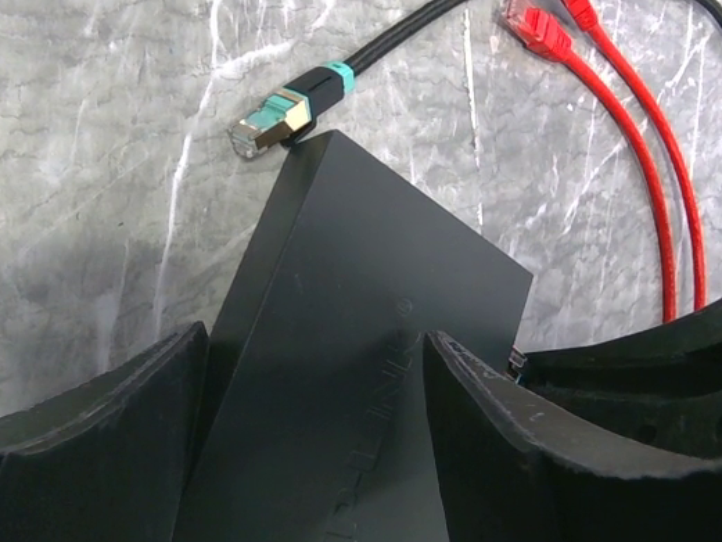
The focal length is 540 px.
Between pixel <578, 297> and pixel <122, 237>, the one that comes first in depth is pixel <122, 237>.
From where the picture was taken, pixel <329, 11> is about eighteen centimetres away.
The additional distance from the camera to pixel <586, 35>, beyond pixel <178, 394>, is fifteen centimetres.
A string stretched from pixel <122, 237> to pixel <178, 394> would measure five centimetres.
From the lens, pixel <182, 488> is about thirteen centimetres away.
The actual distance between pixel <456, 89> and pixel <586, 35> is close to ten centimetres.
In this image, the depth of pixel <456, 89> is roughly twenty-two centimetres.
